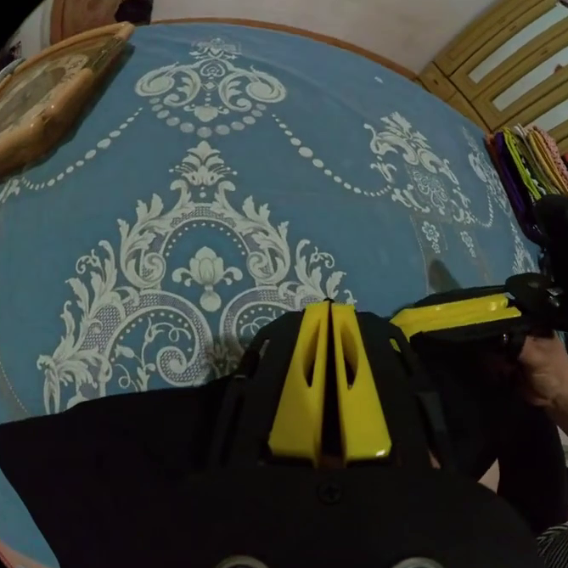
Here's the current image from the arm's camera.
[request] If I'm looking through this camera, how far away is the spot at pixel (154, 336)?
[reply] 9.1 inches
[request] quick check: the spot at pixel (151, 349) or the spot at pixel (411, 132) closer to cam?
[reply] The spot at pixel (151, 349)
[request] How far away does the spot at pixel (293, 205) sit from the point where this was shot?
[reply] 12.7 inches
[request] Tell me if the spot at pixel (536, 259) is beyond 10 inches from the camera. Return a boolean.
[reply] True
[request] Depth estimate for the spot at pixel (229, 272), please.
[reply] 10.8 inches
